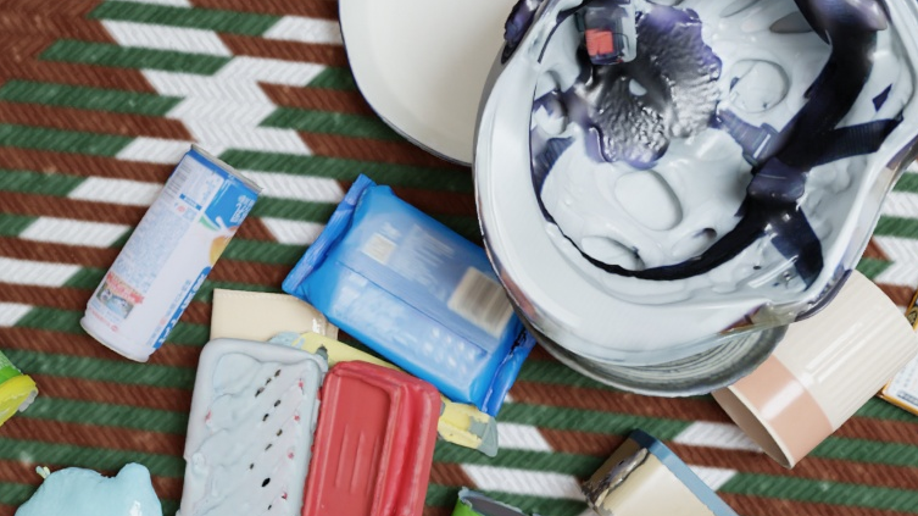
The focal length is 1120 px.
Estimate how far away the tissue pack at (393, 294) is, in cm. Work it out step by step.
Endpoints: (319, 233), (522, 365)
Physical size ≈ 15.2 cm
Apparent size = √((522 - 319)² + (365 - 233)²) = 242 px
Distance = focal length · physical size / apparent size = 1120 · 15.2 / 242 = 70.3 cm
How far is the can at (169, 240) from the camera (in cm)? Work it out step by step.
Endpoints: (228, 165), (107, 348)
Physical size ≈ 13.9 cm
Apparent size = √((228 - 107)² + (348 - 165)²) = 219 px
Distance = focal length · physical size / apparent size = 1120 · 13.9 / 219 = 71.1 cm
